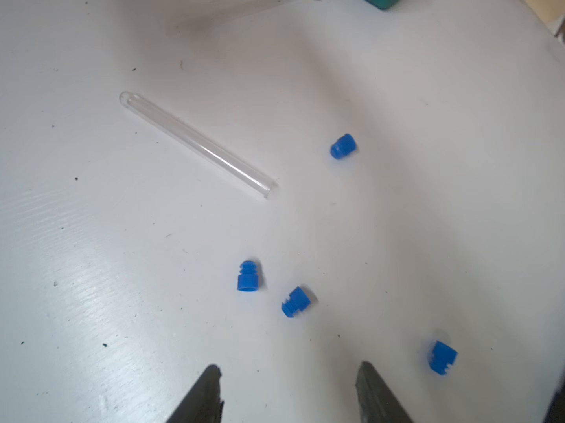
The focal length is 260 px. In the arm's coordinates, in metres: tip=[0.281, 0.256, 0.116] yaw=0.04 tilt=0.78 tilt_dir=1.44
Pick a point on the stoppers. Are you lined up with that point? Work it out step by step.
Stoppers: pixel (248, 278)
Where the gripper would land if it went straight down: (259, 347)
Error right in the picture ≈ -0.010 m
Error up in the picture ≈ 0.047 m
Picture right, in the arm's axes = (cos(yaw), sin(yaw)) = (cos(0.04), sin(0.04)) = (0.999, 0.040)
Picture up, in the arm's axes = (-sin(yaw), cos(yaw)) = (-0.040, 0.999)
Move = error right × picture right + error up × picture up = -0.010 × (0.999, 0.040) + 0.047 × (-0.040, 0.999) = (-0.012, 0.047) m
Goal = tip + move = (0.281, 0.256) + (-0.012, 0.047) = (0.269, 0.303) m
Distance to move = √((-0.012)² + 0.047²) = 0.049 m
Lined up (within 0.02 m)? 0.049 ≥ 0.02, so no
